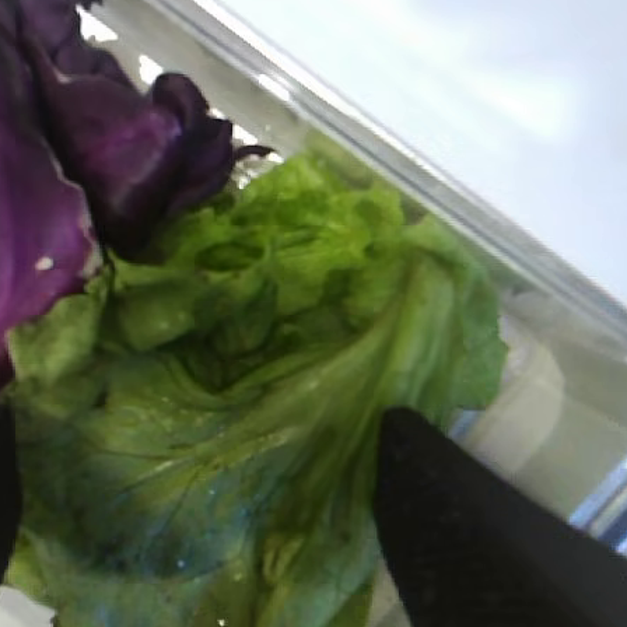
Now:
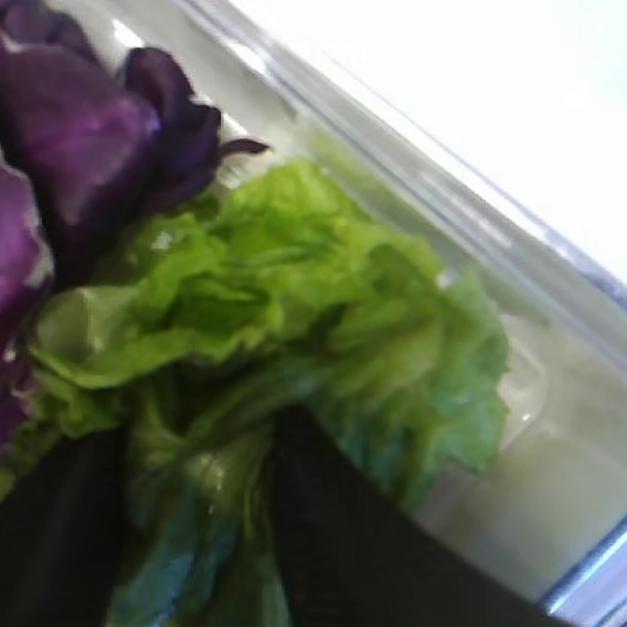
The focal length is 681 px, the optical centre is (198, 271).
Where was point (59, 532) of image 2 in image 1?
on the gripper
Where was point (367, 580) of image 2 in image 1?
on the gripper
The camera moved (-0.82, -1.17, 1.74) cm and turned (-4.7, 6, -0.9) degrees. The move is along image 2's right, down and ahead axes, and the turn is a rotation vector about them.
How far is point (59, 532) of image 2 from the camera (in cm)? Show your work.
In image 1: it moves with the camera, so can't triangulate
Depth by eye ≈ 7.6 cm
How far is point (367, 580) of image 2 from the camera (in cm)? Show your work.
In image 1: it moves with the camera, so can't triangulate
Depth by eye ≈ 6.7 cm
